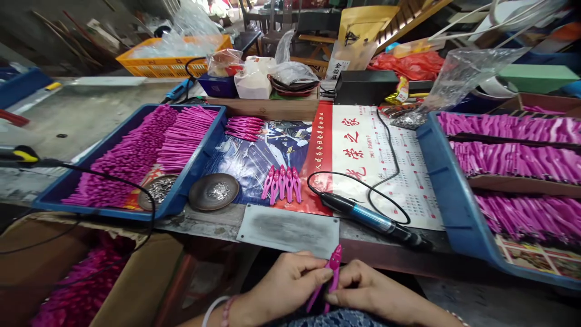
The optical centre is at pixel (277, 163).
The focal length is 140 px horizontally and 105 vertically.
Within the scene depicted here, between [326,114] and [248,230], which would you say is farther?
[326,114]

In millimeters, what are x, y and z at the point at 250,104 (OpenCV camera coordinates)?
(-80, -237, 431)

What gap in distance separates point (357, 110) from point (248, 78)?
0.384 m

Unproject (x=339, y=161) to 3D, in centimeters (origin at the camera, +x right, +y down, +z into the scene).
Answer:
(17.0, -0.9, 38.9)

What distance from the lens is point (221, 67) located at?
1.170 ft

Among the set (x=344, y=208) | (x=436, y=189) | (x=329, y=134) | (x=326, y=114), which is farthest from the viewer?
(x=326, y=114)

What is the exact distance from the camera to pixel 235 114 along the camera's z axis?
1.595ft

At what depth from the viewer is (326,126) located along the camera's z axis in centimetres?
46.9

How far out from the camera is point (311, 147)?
1.383ft

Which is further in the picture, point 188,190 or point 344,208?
point 188,190

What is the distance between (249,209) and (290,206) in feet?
0.302

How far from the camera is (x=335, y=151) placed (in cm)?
40.7

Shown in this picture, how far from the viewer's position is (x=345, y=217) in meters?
0.295

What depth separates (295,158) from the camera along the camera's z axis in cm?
40.2

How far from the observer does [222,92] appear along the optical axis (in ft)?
1.334

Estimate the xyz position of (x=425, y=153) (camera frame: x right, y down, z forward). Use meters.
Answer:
(0.390, -0.036, 0.376)

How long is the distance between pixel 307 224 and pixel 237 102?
0.471 metres

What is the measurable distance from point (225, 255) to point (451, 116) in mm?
1026

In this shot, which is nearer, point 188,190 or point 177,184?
point 177,184

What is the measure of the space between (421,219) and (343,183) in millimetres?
176

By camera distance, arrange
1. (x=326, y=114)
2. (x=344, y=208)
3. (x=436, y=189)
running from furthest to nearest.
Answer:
(x=326, y=114) > (x=436, y=189) > (x=344, y=208)

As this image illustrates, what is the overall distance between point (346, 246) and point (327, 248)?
39 millimetres

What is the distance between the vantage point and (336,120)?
480mm
